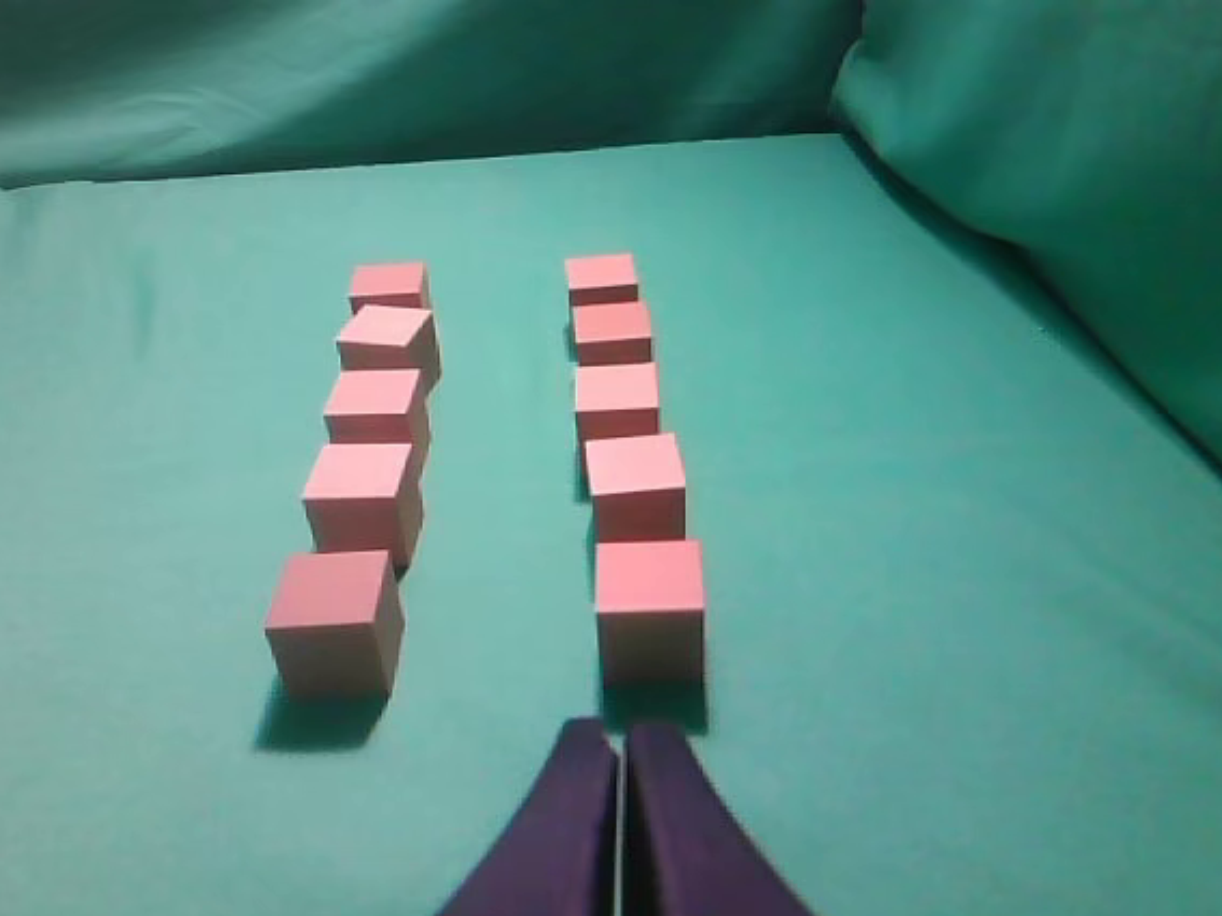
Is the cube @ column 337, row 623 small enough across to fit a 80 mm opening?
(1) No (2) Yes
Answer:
2
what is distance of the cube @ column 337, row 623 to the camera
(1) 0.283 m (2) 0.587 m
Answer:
1
